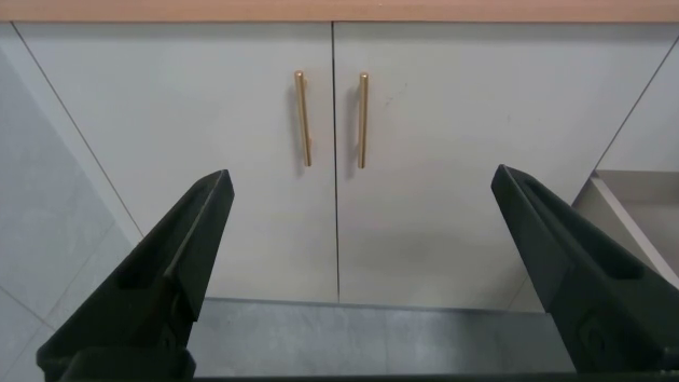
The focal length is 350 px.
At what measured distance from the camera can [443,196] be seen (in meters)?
0.559

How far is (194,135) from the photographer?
1.580ft

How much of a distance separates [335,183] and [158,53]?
0.934 ft

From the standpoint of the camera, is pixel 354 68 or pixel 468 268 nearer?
pixel 354 68

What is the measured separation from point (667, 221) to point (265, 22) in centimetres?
72.1

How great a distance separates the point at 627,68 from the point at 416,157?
10.45 inches

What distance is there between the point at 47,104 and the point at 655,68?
0.755m

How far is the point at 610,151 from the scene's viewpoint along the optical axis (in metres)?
0.500

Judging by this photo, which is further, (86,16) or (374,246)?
(374,246)

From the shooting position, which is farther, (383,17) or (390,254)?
(390,254)

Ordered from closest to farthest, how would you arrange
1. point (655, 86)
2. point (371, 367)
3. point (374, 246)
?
1. point (655, 86)
2. point (374, 246)
3. point (371, 367)

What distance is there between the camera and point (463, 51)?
1.312 ft

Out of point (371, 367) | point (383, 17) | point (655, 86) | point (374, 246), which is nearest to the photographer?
point (383, 17)

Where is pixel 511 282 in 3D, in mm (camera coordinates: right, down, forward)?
(357, 190, 730)

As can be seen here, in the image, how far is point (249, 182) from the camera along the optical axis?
0.539 metres

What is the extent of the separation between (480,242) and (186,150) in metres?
0.515

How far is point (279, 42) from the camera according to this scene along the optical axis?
0.393 meters

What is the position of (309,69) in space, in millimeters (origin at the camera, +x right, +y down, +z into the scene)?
(-36, -142, 415)

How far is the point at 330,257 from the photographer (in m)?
0.667

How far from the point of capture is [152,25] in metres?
0.384

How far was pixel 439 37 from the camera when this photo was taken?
1.273ft

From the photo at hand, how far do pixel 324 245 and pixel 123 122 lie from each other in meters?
0.368

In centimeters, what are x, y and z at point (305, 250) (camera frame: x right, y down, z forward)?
(-6.5, 11.2, 65.4)
